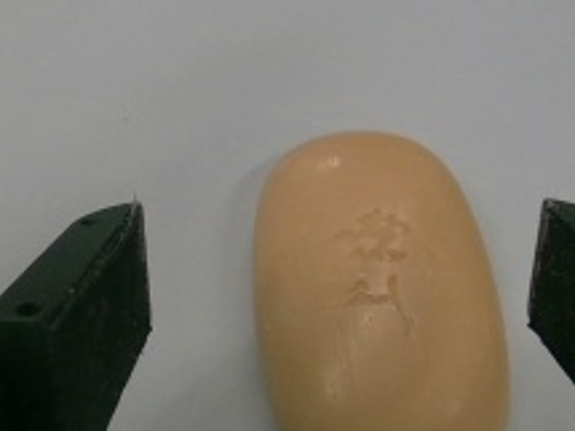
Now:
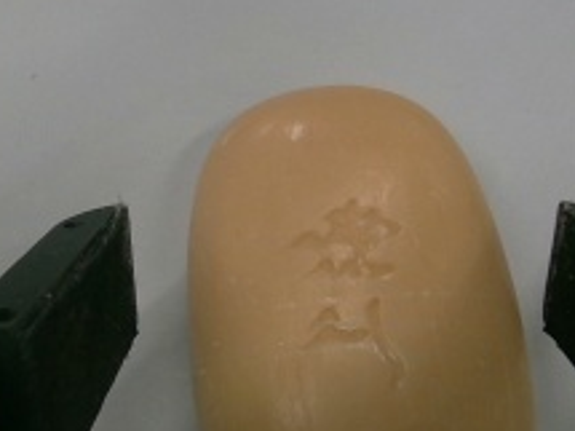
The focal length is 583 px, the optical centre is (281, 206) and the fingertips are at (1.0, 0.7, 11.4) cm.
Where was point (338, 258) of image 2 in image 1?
[367, 247]
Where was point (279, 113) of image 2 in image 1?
[320, 149]
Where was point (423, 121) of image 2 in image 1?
[428, 157]
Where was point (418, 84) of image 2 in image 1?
[423, 133]
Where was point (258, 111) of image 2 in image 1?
[303, 148]
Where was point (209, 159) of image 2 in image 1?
[268, 181]
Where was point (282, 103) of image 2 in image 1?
[321, 142]
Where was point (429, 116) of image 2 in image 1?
[432, 154]
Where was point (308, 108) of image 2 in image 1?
[342, 146]
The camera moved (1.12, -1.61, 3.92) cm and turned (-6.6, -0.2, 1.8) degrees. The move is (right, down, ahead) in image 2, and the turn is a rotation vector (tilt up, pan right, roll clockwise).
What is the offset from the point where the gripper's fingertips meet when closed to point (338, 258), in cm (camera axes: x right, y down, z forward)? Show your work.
Same point in image 1: (367, 247)
Lens distortion: small
With the camera's turn undone = (367, 247) rotated by (6.6, 0.2, -1.8) degrees = (369, 177)
Disparity in y = 177 - 258 = -81 px
Pixels from centre = 177 - 206 = -29 px
Depth = (focal length * move down - pixels from centre * move ahead) / disparity = (583 * (-1.61) - (-29) * 3.92) / (-81) = (-938.63 - (-113.68)) / (-81) = -824.95 / (-81) = 10.2 cm
Right of the camera = (x - centre x) * depth / focal length = (338 - 281) * 10.2 / 583 = 1.0 cm
Down from the camera = (y - centre y) * depth / focal length = (258 - 206) * 10.2 / 583 = 0.9 cm
From the fingertips = (right, down, depth) - fingertips = (1.0, 0.9, 10.2) - (1.0, 0.7, 11.4) = (0.0, 0.2, -1.2) cm
Between the fingers? yes
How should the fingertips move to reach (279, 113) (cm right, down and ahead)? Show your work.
Same point in image 1: (320, 149)
Lens distortion: small
With the camera's turn undone = (320, 149) rotated by (6.6, 0.2, -1.8) degrees = (320, 79)
Disparity in x = 320 - 279 = 41 px
Pixels from centre = 320 - 281 = 39 px
Depth = (focal length * move right - pixels from centre * move ahead) / disparity = (583 * 1.12 - 39 * 3.92) / 41 = (652.96 - 152.88) / 41 = 500.08 / 41 = 12.2 cm
Right of the camera = (x - centre x) * depth / focal length = (279 - 281) * 12.2 / 583 = 0.0 cm
Down from the camera = (y - centre y) * depth / focal length = (113 - 206) * 12.2 / 583 = -1.9 cm
From the fingertips = (right, down, depth) - fingertips = (0.0, -1.9, 12.2) - (1.0, 0.7, 11.4) = (-1.0, -2.6, 0.8) cm
Between the fingers? no
